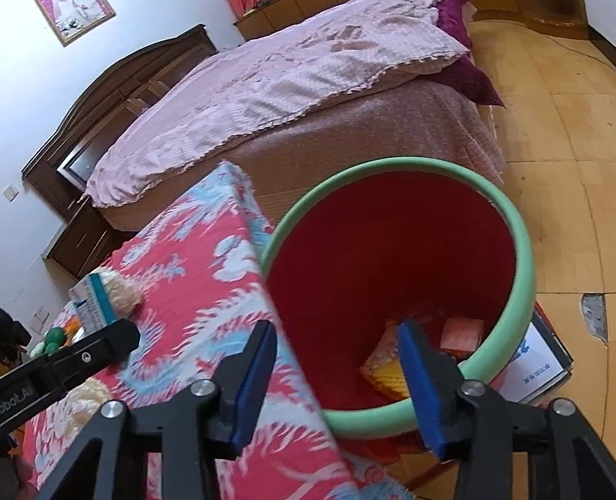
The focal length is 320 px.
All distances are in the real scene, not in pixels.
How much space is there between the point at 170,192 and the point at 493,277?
1.133 m

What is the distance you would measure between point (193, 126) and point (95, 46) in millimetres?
1824

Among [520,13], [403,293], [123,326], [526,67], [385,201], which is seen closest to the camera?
[123,326]

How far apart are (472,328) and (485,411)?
336 mm

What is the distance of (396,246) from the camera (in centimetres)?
35.3

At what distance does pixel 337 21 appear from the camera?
121.1 cm

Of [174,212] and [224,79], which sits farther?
[224,79]

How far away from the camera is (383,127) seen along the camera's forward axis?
0.615m

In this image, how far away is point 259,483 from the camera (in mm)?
142

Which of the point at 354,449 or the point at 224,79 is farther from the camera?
the point at 224,79

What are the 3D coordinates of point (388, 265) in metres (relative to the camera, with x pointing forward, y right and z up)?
(0.375, 0.095, -0.019)

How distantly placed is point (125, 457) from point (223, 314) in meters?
0.190

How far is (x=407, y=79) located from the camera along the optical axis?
55.1cm

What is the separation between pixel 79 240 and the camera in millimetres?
1526

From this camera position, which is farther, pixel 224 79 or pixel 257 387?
pixel 224 79

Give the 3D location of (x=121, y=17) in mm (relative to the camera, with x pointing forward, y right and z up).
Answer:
(1802, -1614, 1902)

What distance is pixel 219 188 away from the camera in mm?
410

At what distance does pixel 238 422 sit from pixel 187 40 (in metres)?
3.182

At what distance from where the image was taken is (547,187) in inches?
29.52

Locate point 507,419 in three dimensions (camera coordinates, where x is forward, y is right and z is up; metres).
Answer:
(0.058, 0.047, -0.041)

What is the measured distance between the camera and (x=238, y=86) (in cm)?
121.7

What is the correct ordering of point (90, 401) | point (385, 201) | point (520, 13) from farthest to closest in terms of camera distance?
1. point (520, 13)
2. point (385, 201)
3. point (90, 401)

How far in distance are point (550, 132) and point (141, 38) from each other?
9.582 ft
